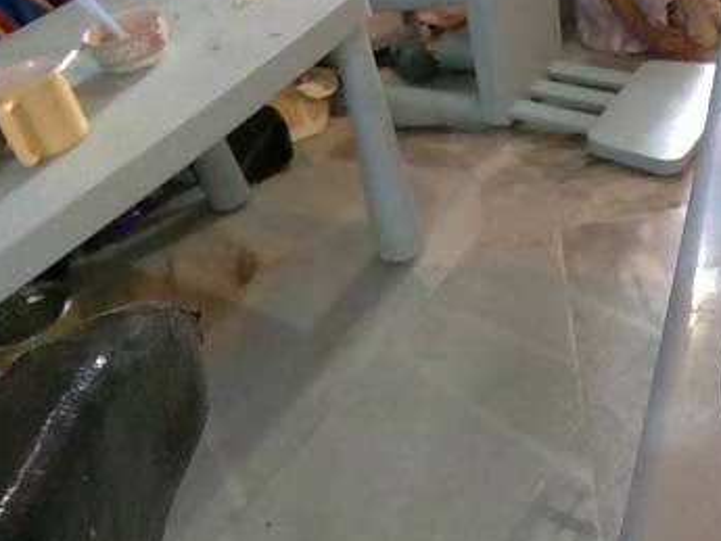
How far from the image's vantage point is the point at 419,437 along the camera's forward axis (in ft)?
3.598

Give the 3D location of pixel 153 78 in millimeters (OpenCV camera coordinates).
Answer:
(-243, -226, 1033)

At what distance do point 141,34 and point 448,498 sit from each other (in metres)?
0.669

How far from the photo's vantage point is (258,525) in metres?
1.048

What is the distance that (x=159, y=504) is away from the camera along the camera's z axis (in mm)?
93

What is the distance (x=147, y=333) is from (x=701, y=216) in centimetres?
15.5

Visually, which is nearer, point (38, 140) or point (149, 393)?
point (149, 393)

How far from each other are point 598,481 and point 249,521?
427 millimetres

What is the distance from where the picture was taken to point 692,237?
197 millimetres

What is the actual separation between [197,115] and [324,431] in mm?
448

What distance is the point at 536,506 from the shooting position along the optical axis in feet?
3.221

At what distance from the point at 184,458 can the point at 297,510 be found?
0.990 metres

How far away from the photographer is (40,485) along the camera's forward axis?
67 millimetres

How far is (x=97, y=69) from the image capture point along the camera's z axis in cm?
108.2

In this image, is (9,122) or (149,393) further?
(9,122)

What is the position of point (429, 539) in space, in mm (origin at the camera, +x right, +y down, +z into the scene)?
(80, 314, 980)

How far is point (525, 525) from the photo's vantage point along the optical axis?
96.7cm

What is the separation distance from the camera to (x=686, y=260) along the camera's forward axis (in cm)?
19.2

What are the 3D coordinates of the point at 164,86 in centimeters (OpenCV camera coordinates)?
(-22.5, -21.0, 100.5)

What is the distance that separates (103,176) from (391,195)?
1.686 feet
